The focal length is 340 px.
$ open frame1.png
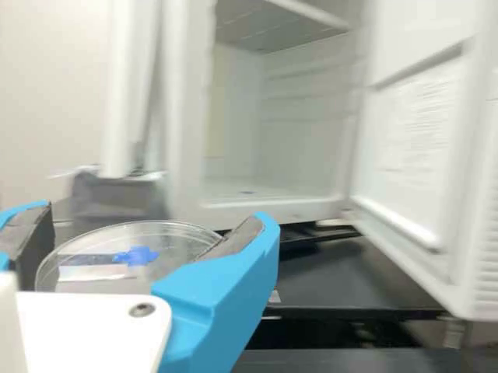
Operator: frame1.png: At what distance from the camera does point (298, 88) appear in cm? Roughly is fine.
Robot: 65 centimetres
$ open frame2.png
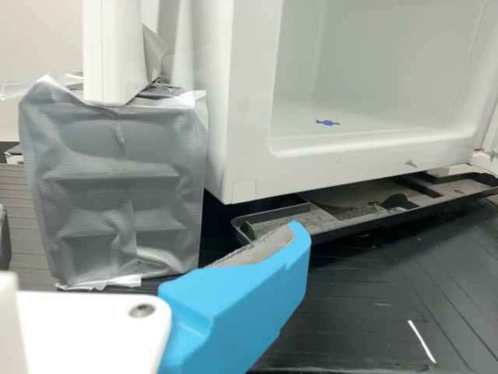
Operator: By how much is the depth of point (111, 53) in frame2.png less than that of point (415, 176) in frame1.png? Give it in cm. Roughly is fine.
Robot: 19 centimetres
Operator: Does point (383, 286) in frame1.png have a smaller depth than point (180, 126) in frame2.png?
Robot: nope
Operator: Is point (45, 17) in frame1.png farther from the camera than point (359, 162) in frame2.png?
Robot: yep
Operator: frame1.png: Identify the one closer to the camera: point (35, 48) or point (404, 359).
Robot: point (404, 359)
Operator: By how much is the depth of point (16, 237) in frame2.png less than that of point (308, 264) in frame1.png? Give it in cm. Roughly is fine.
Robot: 19 centimetres
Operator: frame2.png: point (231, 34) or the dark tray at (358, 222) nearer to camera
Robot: point (231, 34)
